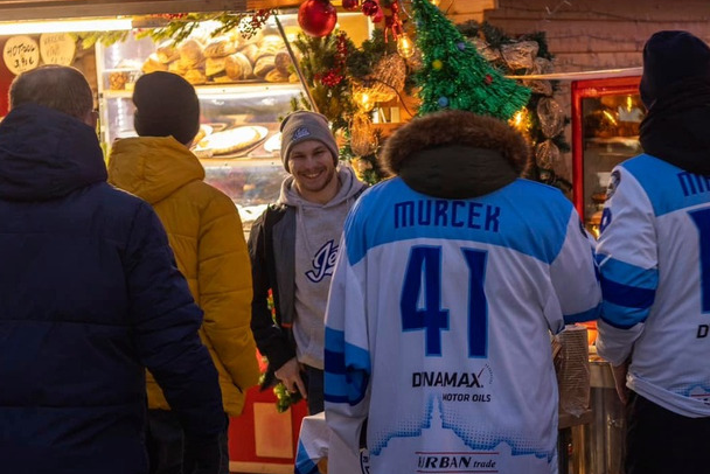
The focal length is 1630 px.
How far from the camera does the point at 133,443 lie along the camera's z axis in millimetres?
4030

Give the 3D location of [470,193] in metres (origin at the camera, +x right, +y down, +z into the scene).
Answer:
(0.31, -0.12, 4.34)

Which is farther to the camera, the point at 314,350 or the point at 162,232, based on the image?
the point at 314,350

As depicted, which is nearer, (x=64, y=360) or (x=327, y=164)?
(x=64, y=360)

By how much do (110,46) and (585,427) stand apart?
12.7ft

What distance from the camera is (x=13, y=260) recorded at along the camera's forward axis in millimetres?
3911

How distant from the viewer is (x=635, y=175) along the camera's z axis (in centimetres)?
459

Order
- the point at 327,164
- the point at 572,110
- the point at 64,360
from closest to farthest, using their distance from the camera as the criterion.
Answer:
the point at 64,360
the point at 327,164
the point at 572,110

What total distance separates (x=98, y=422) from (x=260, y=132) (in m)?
4.44

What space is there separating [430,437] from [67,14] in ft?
13.8

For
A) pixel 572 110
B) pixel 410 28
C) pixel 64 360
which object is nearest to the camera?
pixel 64 360

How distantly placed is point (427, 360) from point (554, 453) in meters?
0.45

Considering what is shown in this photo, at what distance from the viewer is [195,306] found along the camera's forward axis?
4108 mm

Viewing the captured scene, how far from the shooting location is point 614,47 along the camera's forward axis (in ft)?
30.0

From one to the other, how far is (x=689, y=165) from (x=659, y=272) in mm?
315

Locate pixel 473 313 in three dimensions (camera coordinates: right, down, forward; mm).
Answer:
(312, 202, 4293)

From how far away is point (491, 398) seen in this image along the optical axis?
430 centimetres

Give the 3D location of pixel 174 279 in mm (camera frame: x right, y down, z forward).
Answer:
(-441, 105, 4045)

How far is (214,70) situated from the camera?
8.33 meters

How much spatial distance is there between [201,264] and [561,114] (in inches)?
117

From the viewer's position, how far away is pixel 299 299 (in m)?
6.13

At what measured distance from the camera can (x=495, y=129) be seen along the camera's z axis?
448 centimetres
